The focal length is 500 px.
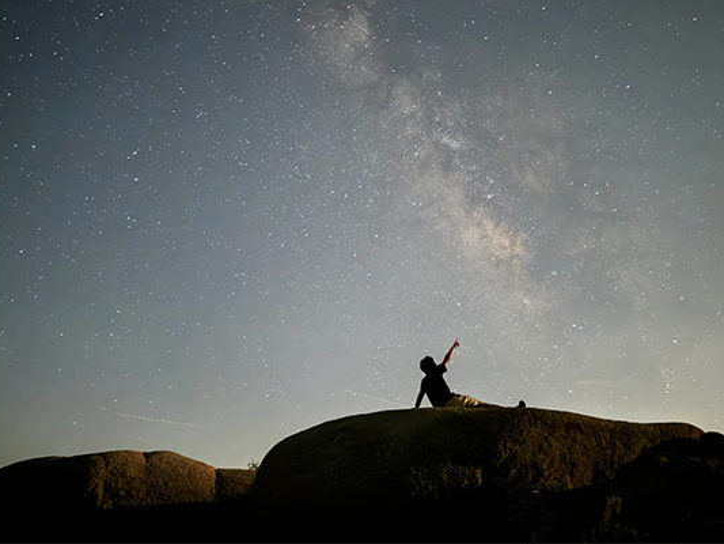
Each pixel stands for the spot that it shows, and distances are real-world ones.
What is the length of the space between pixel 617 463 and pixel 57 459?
8.89m

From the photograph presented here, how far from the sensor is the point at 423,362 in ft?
28.6

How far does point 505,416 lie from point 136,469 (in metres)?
6.24

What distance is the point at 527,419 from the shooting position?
6.52 metres

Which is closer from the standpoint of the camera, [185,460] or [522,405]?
[522,405]

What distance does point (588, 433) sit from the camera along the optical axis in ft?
21.6

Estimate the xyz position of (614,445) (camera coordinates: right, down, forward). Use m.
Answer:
(3.37, 2.32, 6.57)

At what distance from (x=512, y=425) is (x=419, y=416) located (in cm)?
124

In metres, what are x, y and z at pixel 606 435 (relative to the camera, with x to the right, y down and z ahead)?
(3.29, 2.21, 6.62)

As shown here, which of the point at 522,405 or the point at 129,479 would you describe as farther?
the point at 129,479

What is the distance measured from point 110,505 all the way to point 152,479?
2.32 ft

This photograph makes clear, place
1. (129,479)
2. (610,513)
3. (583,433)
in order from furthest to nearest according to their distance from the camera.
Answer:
(129,479)
(583,433)
(610,513)

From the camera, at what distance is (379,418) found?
22.9 feet

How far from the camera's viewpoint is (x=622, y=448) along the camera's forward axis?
259 inches

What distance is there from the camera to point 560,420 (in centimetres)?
661

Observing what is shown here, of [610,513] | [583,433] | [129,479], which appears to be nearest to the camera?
[610,513]

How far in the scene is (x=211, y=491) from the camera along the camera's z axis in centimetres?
894

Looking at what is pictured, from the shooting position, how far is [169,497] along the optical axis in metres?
8.48

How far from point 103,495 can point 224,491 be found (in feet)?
6.43

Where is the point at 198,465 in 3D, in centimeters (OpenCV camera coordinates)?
(-300, 359, 925)

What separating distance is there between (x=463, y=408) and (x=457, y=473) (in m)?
1.10

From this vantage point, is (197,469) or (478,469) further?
(197,469)

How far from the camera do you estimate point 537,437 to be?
6.38 metres
